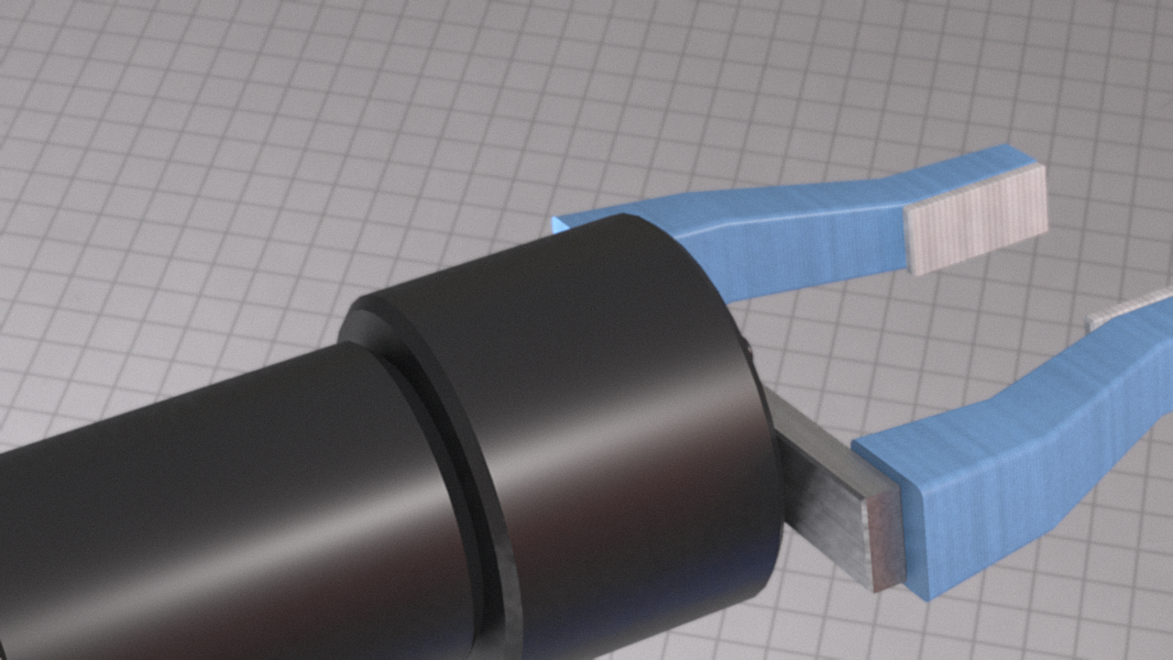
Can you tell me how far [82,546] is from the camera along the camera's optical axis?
1.192 ft

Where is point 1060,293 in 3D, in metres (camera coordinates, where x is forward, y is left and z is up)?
(0.957, -0.155, 0.012)

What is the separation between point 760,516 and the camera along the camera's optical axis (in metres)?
0.393

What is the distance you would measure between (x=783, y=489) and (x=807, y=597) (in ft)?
1.585

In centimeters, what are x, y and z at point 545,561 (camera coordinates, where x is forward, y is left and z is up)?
(37.9, 0.5, -3.0)

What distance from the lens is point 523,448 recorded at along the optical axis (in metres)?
0.377

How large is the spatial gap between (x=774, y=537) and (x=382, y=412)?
5.7cm

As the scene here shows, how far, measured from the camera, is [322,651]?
0.375 m

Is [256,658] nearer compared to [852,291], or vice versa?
[256,658]

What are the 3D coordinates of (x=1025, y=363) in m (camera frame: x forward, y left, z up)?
(0.936, -0.140, -0.011)

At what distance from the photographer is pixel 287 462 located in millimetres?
374

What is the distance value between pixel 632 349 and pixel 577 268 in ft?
0.052

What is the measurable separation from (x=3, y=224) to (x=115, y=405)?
0.309 ft

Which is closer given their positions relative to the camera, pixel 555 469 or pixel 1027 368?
pixel 555 469

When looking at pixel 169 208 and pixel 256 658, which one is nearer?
pixel 256 658

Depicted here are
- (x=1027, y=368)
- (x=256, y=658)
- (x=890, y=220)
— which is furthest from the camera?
(x=1027, y=368)

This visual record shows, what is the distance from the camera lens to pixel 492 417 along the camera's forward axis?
377 mm

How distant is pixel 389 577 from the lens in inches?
14.79

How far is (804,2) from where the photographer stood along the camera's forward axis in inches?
41.60

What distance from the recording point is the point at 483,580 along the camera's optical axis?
15.19 inches

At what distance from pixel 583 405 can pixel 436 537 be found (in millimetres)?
26

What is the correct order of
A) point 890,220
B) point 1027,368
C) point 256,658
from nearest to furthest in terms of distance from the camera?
1. point 256,658
2. point 890,220
3. point 1027,368

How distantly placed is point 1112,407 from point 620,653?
475 millimetres
